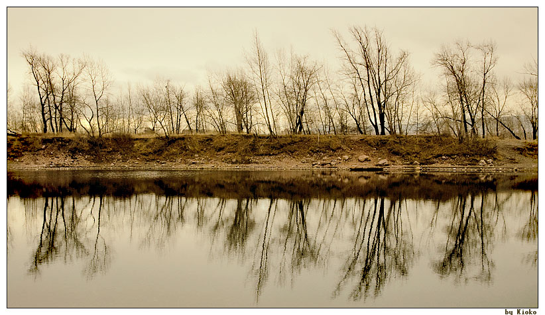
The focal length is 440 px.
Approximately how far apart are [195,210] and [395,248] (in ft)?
22.1

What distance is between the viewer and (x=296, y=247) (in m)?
8.84

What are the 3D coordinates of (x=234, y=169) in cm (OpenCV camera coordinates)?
(-276, 84, 3159)

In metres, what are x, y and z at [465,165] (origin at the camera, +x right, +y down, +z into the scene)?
(14.07, 0.61, 31.89)

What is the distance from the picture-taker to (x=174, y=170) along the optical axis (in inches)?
1216

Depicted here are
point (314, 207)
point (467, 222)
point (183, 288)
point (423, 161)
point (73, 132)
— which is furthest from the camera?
point (73, 132)

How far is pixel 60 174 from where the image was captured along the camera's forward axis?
88.5 ft

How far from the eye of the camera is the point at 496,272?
7.33 meters

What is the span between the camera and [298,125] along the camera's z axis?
4112 centimetres

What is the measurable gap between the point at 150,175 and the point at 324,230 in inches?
727

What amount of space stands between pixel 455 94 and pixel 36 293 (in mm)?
37231

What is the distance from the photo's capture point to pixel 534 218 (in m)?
12.1

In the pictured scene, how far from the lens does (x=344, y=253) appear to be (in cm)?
841

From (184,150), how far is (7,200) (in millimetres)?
22488

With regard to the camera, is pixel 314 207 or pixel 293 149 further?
pixel 293 149

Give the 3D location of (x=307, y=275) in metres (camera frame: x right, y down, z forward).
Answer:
(0.57, 1.93, 7.12)

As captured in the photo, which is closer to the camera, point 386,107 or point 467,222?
point 467,222

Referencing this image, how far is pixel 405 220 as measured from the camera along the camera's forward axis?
1157 cm

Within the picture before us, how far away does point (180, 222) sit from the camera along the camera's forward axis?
1149 cm

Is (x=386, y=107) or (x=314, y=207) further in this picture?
(x=386, y=107)

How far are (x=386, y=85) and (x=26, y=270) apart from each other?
34715 mm

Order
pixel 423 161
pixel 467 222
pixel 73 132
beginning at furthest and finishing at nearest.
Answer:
pixel 73 132
pixel 423 161
pixel 467 222

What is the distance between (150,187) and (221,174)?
7.91 m
